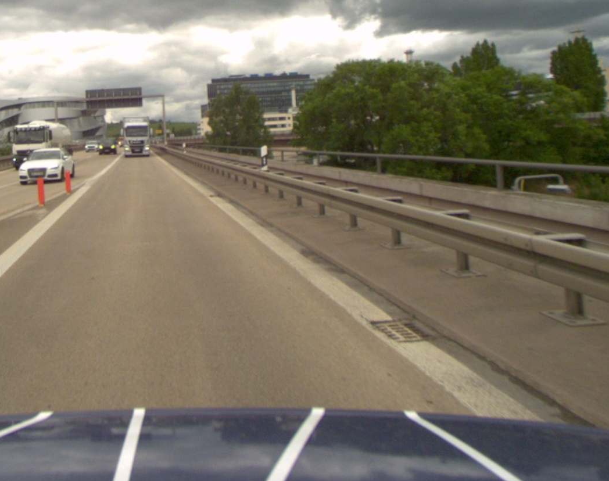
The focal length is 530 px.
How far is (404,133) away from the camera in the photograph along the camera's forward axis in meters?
72.0

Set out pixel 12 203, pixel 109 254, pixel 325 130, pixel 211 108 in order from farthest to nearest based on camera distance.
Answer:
1. pixel 325 130
2. pixel 211 108
3. pixel 12 203
4. pixel 109 254

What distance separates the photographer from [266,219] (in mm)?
10428

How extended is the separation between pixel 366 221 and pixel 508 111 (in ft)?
276

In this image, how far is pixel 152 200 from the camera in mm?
13564

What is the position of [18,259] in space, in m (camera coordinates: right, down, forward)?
(-4.07, 0.38, 7.04)

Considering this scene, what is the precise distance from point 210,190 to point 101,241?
8.03 metres

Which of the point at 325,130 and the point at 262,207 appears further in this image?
the point at 325,130

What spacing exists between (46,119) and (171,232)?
31273 millimetres

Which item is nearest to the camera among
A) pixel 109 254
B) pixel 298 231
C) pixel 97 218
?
pixel 109 254

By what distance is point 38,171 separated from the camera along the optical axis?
61.7 feet

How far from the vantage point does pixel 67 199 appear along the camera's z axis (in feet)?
46.1

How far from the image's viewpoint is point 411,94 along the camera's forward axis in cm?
7246

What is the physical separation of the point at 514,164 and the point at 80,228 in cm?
8274

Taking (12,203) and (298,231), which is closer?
(298,231)

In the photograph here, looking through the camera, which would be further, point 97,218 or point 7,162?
point 7,162

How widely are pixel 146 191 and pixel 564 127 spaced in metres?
82.4

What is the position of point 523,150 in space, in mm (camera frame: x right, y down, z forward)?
(29057, -13341, 86044)

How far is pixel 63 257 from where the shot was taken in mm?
7272

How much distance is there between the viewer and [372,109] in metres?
80.3

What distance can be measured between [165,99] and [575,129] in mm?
56859

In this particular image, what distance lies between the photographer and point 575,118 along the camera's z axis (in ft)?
281

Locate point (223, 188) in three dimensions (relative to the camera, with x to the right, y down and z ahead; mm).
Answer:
(-2502, -1536, 16410)
